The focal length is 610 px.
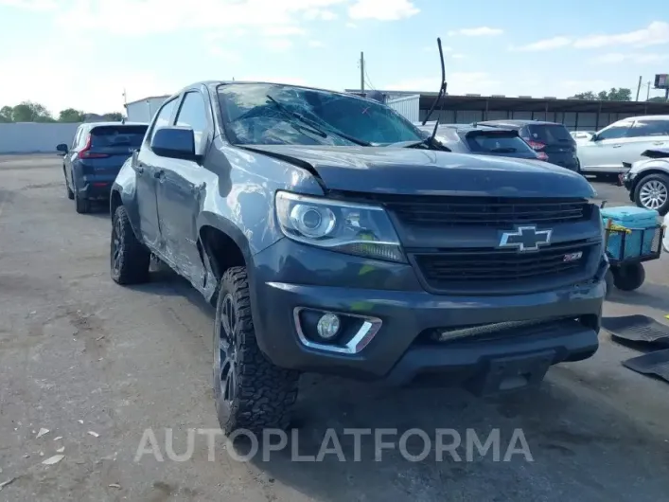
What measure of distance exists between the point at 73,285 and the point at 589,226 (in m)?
4.92

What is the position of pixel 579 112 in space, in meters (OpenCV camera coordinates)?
(14.35, -8.12, 35.98)

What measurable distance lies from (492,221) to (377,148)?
101 centimetres

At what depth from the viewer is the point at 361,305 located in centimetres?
242

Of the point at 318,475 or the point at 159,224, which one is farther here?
the point at 159,224

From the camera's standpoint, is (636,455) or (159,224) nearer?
(636,455)

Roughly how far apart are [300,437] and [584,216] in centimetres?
179

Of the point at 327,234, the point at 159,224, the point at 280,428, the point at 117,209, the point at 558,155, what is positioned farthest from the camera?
the point at 558,155

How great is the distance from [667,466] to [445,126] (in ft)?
25.7

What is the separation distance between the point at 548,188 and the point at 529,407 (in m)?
1.37

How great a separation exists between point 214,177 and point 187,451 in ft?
4.57

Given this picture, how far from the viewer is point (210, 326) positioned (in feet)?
15.8

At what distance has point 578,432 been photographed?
10.6 ft

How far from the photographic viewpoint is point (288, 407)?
2861 millimetres

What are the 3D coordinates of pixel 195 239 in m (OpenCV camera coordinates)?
(-0.80, -0.07, 3.52)

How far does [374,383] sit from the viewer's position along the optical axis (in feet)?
8.42

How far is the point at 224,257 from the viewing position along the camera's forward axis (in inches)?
129

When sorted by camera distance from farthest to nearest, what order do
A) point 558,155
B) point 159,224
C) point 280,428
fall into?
point 558,155
point 159,224
point 280,428

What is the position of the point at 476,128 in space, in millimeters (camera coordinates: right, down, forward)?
(2280, -1969, 9869)

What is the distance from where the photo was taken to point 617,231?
5.56 meters

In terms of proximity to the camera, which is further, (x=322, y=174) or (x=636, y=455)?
(x=636, y=455)

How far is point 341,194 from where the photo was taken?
251 centimetres

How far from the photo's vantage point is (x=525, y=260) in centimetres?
270
